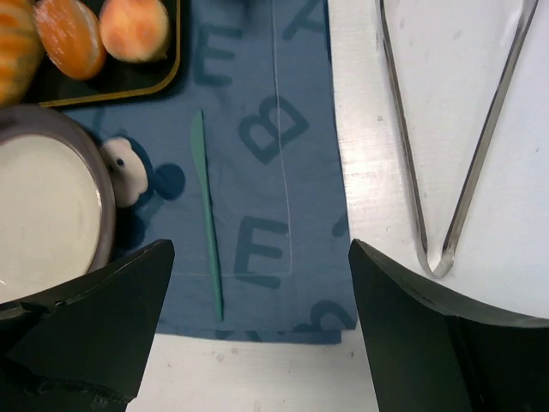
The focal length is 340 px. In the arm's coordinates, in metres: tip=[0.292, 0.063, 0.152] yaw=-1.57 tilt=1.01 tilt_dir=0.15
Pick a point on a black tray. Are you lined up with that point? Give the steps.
Black tray: at (121, 81)
Where the gripper would land, going straight down: (303, 248)
Gap right in the image ~ -0.178 m
Gap up in the image ~ 0.161 m
Image right, in the arm's axes = (cos(yaw), sin(yaw)) = (cos(-1.57), sin(-1.57)) = (0.001, -1.000)
Image up, in the arm's axes = (-sin(yaw), cos(yaw)) = (1.000, 0.001)
Move = gap right * image right + gap up * image up = -0.178 * (0.001, -1.000) + 0.161 * (1.000, 0.001) = (0.161, 0.178) m
Target = tip + move = (0.292, 0.063) + (0.161, 0.178) = (0.453, 0.241) m
Distance to move = sqrt(0.161**2 + 0.178**2) = 0.240 m
Lined up (within 0.02 m)? 0.240 >= 0.02, so no
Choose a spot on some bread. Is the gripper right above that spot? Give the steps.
Bread: at (21, 51)
Where the gripper would land, going straight down: (303, 248)
Gap right in the image ~ -0.273 m
Gap up in the image ~ 0.188 m
Image right, in the arm's axes = (cos(yaw), sin(yaw)) = (cos(-1.57), sin(-1.57)) = (0.001, -1.000)
Image up, in the arm's axes = (-sin(yaw), cos(yaw)) = (1.000, 0.001)
Move = gap right * image right + gap up * image up = -0.273 * (0.001, -1.000) + 0.188 * (1.000, 0.001) = (0.188, 0.273) m
Target = tip + move = (0.292, 0.063) + (0.188, 0.273) = (0.480, 0.336) m
Distance to move = sqrt(0.188**2 + 0.273**2) = 0.331 m
Lined up (within 0.02 m)? 0.331 >= 0.02, so no
